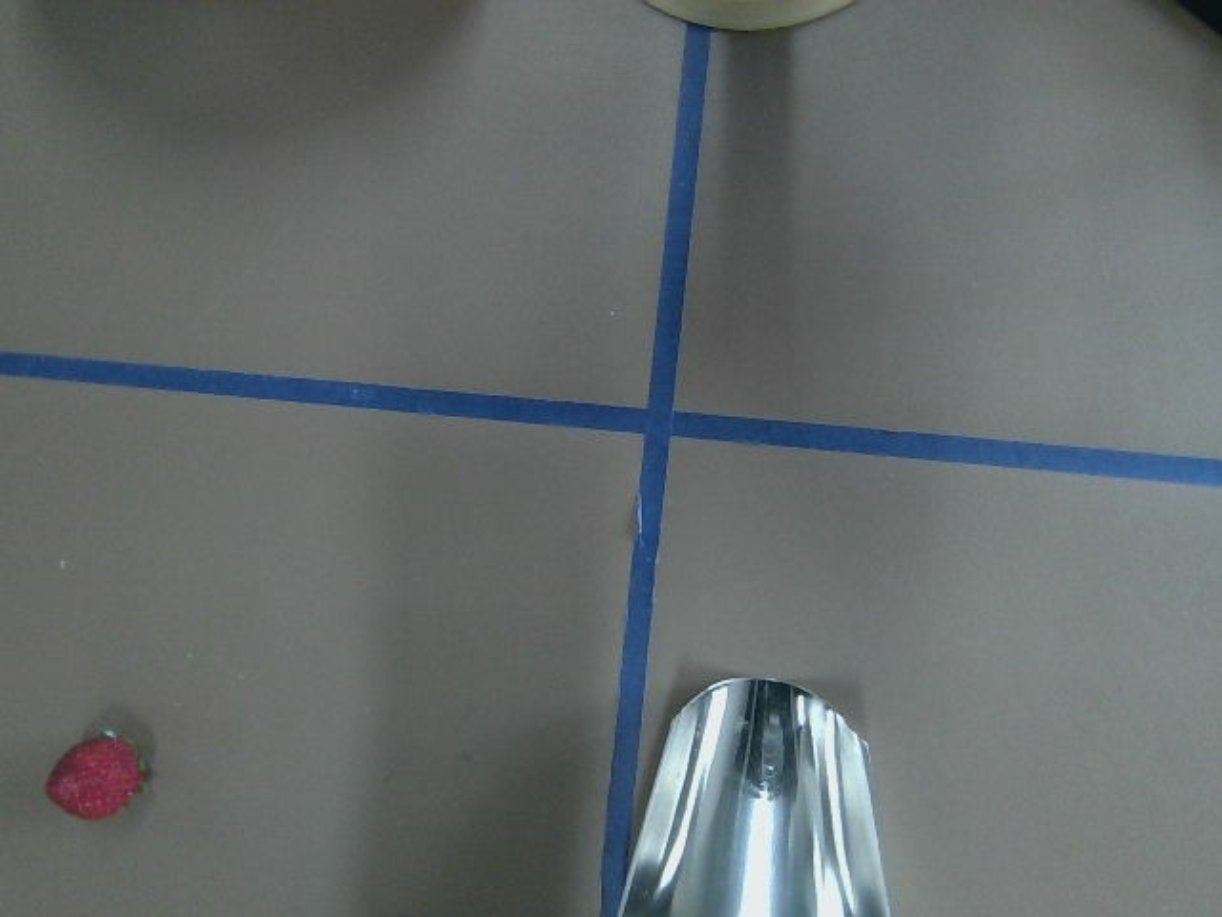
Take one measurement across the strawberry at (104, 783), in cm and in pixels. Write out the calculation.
Actual size ≈ 3.1 cm
Opposite edges: (71, 749), (127, 806)
Size in pixels = √((127 − 71)² + (806 − 749)²) = 80 px
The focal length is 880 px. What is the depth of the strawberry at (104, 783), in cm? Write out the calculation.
Depth = focal length × actual size / size in pixels = 880 × 3.1 / 80 = 34.1 cm
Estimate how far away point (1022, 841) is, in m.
0.324
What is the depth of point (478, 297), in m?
0.351
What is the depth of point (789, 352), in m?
0.338
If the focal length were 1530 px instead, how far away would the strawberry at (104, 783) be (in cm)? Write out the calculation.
Depth = focal length × actual size / size in pixels = 1530 × 3.1 / 80 = 59.3 cm
